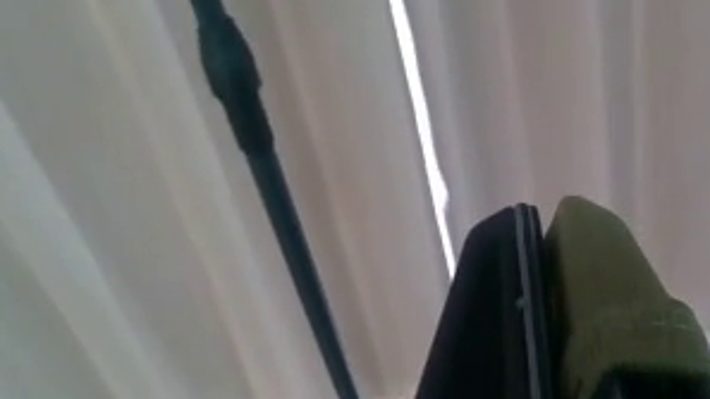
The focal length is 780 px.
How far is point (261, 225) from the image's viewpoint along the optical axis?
878mm

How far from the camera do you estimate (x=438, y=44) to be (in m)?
0.80

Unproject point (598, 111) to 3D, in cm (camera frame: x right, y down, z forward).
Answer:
(27.6, -10.2, 86.3)

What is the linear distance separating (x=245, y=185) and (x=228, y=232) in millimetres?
75

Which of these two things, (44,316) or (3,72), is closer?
(3,72)

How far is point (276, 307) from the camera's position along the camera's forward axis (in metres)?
0.96

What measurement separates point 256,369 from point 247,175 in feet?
1.18

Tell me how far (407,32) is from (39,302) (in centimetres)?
53.6

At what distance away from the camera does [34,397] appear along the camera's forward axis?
1.05 m

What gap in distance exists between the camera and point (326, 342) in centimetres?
71.6

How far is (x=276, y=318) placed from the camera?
0.99 m

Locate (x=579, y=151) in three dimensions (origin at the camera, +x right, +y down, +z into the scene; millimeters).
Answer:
(263, -57, 892)

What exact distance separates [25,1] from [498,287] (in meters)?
0.71

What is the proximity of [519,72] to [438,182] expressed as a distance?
0.16 m

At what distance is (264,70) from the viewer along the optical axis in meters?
0.79

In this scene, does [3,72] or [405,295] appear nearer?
[3,72]

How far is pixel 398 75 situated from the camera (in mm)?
818

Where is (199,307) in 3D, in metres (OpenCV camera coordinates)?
(-0.187, 0.134, 0.994)

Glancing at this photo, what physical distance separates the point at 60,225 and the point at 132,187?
3.62 inches

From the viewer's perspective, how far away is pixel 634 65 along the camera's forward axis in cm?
83.2
